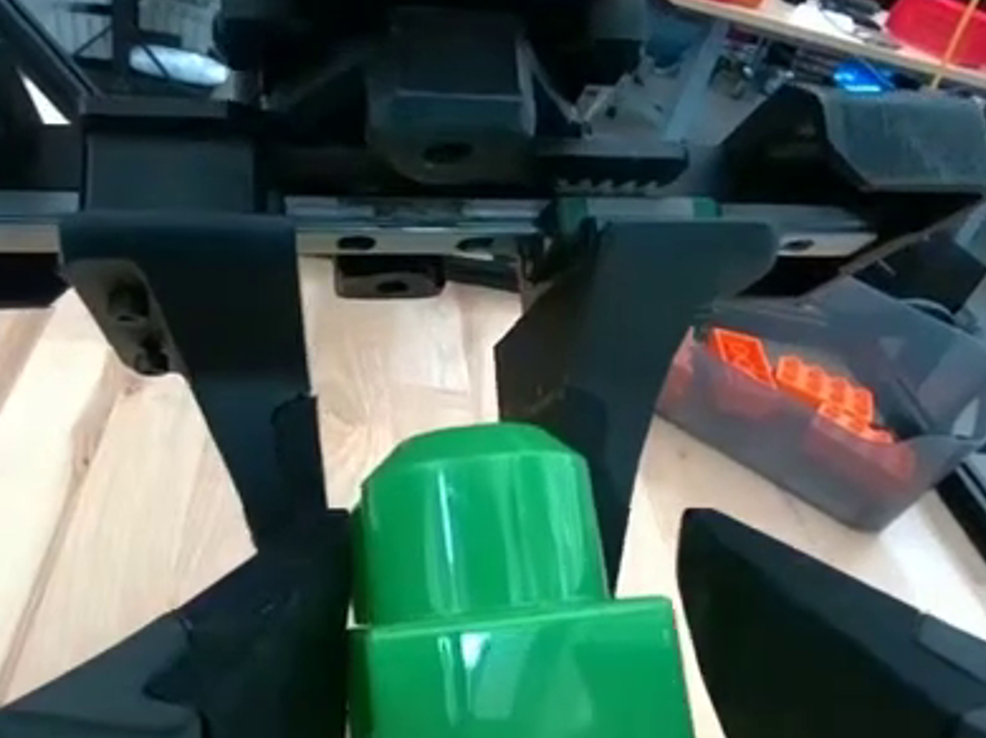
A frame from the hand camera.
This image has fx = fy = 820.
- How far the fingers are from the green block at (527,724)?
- 34 mm.
